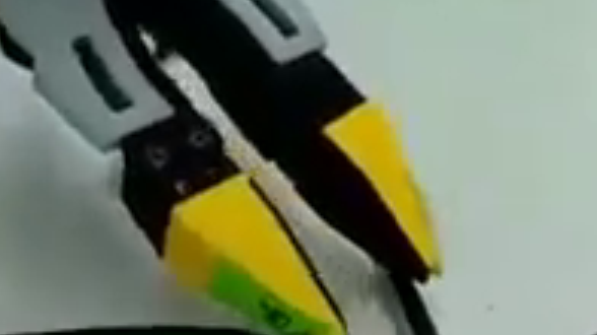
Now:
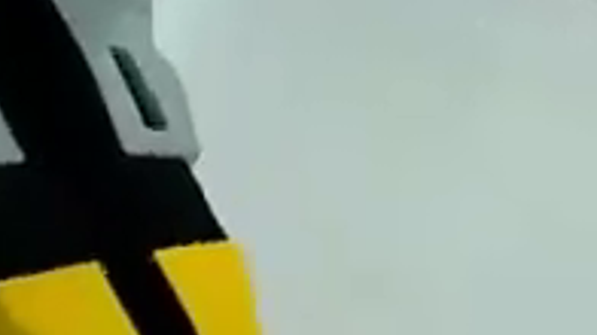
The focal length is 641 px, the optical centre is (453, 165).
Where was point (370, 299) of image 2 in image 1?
[550, 205]
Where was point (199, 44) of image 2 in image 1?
hidden
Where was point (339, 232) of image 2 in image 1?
[503, 159]
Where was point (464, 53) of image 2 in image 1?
out of view
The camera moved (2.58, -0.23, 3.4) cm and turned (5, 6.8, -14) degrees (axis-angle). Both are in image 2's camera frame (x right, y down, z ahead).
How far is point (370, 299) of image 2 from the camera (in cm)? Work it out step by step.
Same point in image 1: (550, 205)
Lens distortion: small
Without the rotation = (550, 205) rotated by (-5, -6.8, 14) degrees = (455, 274)
Parallax in x = 455 − 370 = 85 px
Pixels from centre = 455 − 453 = 2 px
Depth = (focal length × move right − pixels from centre × move ahead) ÷ parallax = (641 × 2.58 − 2 × 3.4) ÷ 85 = (1653.78 − 6.8) ÷ 85 = 1646.98 ÷ 85 = 19.4 cm
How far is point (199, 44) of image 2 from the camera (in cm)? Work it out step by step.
Same point in image 1: hidden, so can't triangulate
Estimated depth ≈ 32.5 cm
